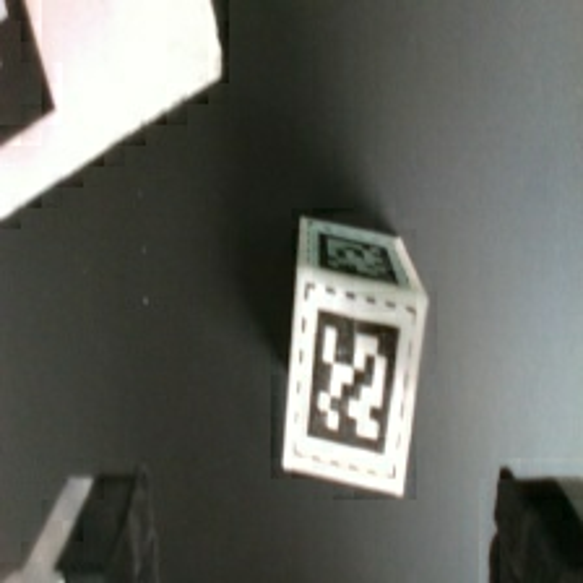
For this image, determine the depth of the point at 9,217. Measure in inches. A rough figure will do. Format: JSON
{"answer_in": 5}

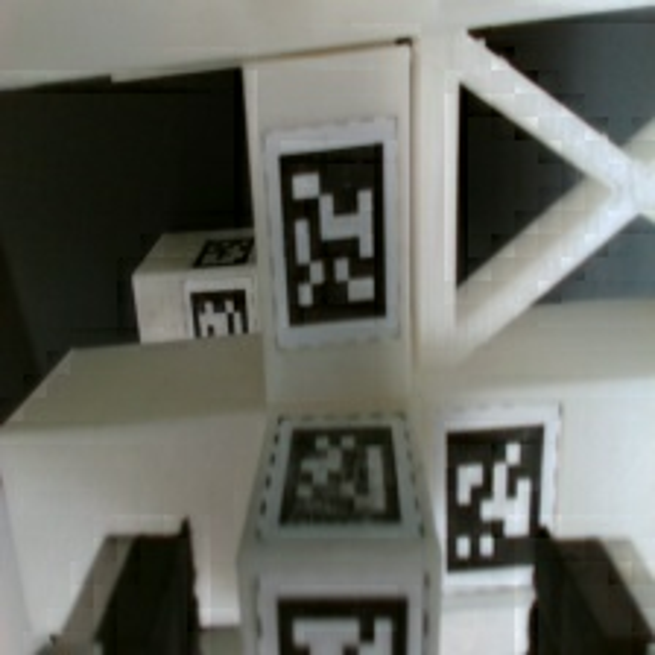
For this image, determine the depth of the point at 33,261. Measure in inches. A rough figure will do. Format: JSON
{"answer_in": 8}

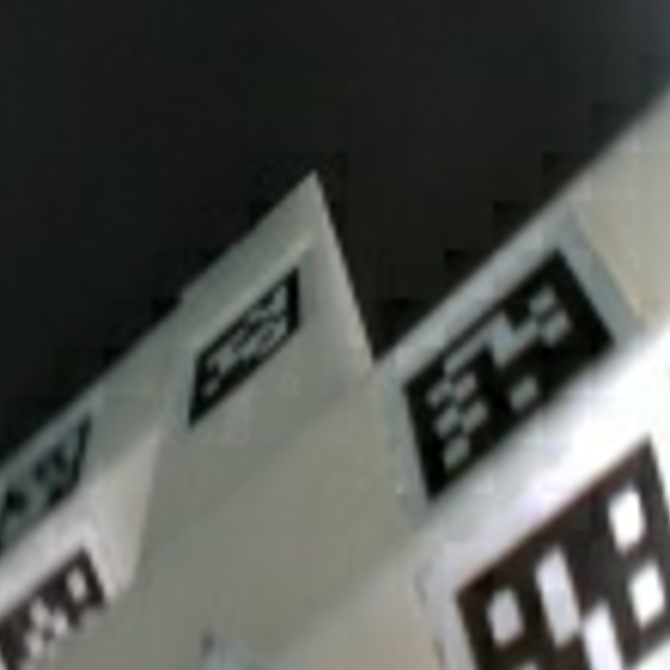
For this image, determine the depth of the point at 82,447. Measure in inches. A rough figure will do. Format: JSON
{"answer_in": 7}

